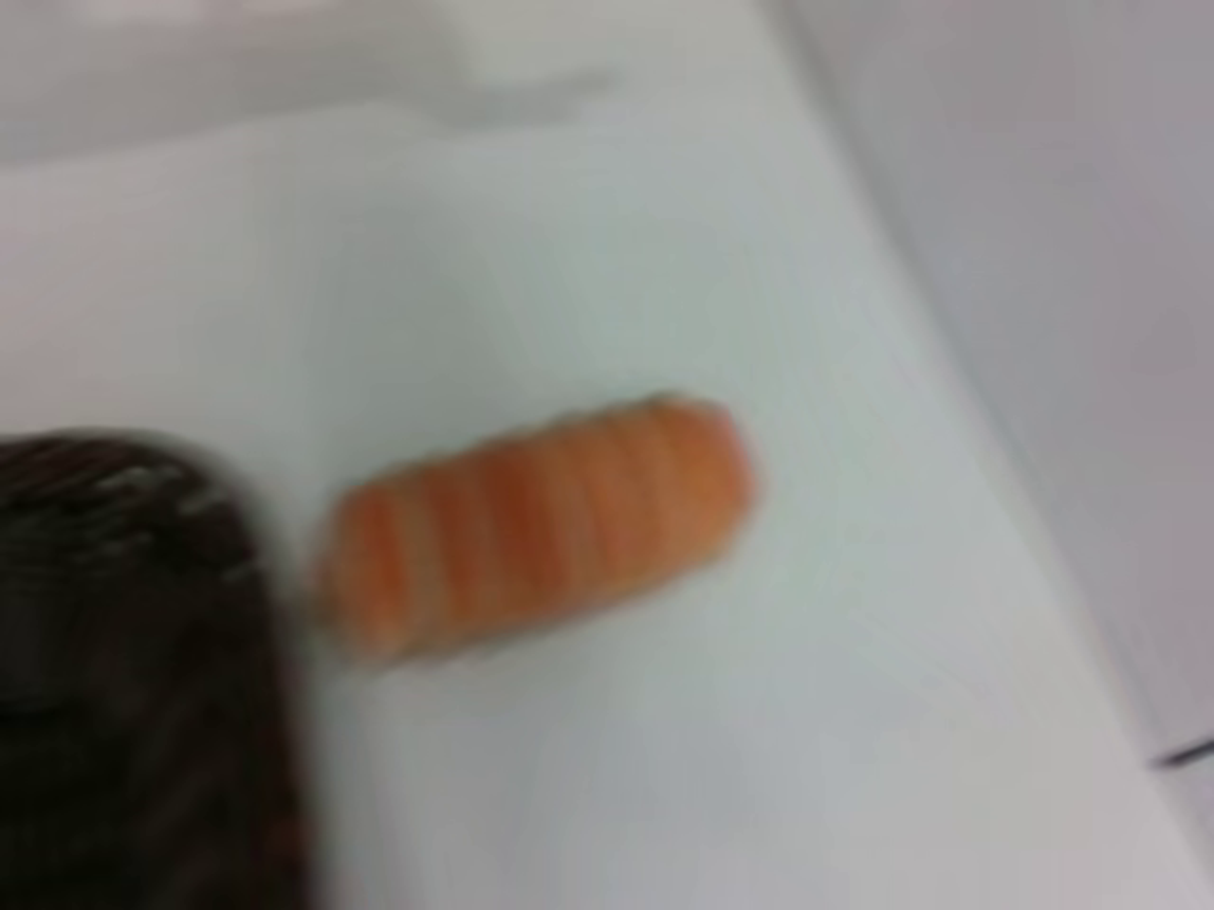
1. Suppose you stand behind the camera facing the same way. Which shoulder, right or left, is the basket located at <133, 664> closer to?
left
2. Turning the image 90 degrees clockwise, in which half would the basket located at <133, 664> land, top or bottom?
top
